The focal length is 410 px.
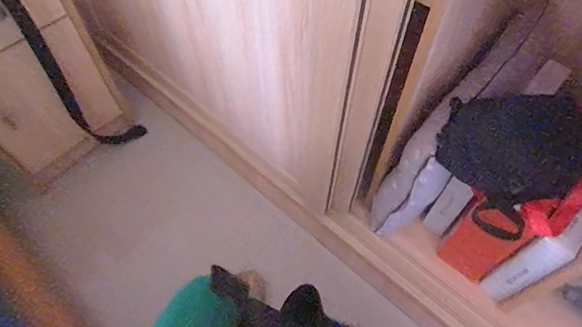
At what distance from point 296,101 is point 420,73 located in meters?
0.245

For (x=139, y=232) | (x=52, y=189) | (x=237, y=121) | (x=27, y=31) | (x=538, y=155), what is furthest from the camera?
(x=139, y=232)

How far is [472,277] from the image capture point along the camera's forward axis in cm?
93.0

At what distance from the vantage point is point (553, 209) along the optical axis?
2.286ft

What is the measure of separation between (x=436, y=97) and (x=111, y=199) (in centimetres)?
102.2

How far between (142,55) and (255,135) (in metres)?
0.431

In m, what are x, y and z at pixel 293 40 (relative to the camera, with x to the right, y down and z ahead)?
(0.004, -0.199, 0.654)

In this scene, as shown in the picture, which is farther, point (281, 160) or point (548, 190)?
point (281, 160)

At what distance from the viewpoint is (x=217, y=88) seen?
1.061 metres

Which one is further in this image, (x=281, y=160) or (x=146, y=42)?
(x=146, y=42)

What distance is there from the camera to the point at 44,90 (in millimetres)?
1034

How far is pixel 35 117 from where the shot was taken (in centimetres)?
107.1

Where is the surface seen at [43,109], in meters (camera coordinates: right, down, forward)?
(-0.659, -0.146, 1.072)

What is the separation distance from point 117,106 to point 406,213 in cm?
91.9

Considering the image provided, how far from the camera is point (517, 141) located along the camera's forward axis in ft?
2.299

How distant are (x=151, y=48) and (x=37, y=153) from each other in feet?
1.421

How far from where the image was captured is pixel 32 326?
38.95 inches

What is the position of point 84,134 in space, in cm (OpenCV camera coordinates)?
(-61.1, -8.7, 120.2)

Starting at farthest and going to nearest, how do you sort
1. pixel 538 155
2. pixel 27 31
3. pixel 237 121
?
pixel 237 121, pixel 27 31, pixel 538 155

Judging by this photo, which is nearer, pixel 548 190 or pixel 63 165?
pixel 548 190

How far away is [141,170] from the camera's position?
130.1 cm

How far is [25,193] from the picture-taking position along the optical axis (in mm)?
1157

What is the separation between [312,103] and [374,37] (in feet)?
0.707
